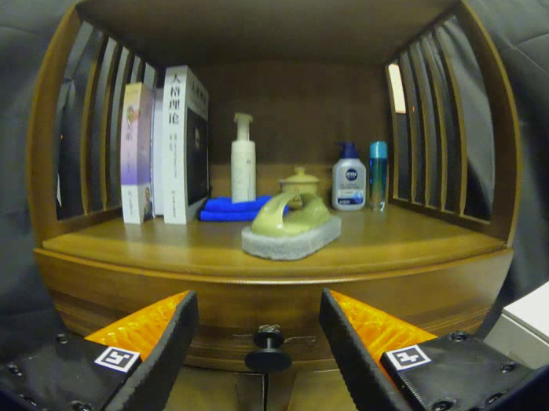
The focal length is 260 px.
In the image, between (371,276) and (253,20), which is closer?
(371,276)

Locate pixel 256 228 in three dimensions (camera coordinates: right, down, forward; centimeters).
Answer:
(-1.6, 2.4, 23.4)

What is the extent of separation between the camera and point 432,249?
0.23 m

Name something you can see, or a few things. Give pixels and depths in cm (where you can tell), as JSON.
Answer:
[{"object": "countertop stand upright books", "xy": [166, 148], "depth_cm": 33.0}, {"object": "folded blue cloth", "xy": [233, 209], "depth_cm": 37.4}, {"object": "small black knob", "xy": [268, 352]}, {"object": "small lidded jar", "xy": [299, 181], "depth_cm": 43.5}, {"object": "white-blue bottle", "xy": [349, 180], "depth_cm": 43.7}, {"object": "white pump bottle", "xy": [243, 160], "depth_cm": 42.2}]

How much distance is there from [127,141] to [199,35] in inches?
10.18

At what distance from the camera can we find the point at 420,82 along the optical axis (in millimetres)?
352

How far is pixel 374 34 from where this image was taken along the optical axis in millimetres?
339

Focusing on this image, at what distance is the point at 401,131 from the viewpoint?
466 mm

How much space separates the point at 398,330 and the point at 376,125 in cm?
52.0

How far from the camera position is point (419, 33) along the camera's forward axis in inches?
11.63

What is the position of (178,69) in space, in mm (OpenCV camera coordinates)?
(-141, -231, 312)

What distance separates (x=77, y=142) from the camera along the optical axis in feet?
0.93

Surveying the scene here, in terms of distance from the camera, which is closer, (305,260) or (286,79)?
(305,260)

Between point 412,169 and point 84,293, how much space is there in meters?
0.54

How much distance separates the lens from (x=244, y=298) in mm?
191

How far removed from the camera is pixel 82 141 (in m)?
0.27

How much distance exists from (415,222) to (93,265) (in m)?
0.41

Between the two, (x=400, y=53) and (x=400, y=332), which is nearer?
(x=400, y=332)
